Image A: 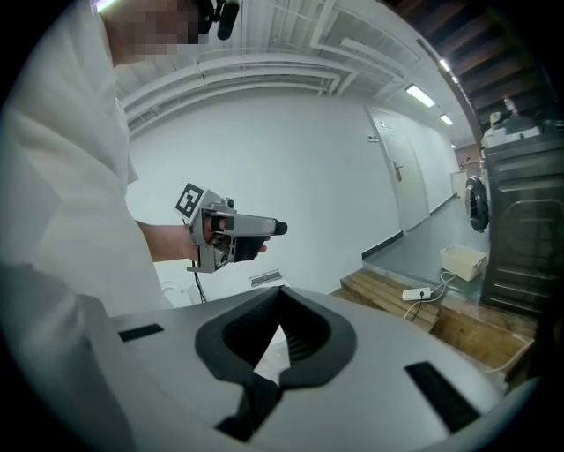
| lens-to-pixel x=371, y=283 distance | 113 cm |
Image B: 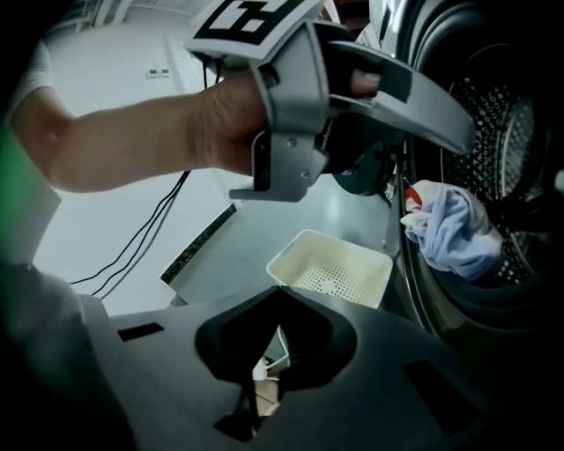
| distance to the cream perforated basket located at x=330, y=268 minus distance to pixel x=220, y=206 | -67 cm |
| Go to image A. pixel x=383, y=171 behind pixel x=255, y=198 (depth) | 33 cm |
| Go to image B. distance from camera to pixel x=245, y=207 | 137 cm |
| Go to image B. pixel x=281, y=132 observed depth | 8 cm |
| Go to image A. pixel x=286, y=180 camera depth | 128 cm |
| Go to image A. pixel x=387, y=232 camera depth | 156 cm |
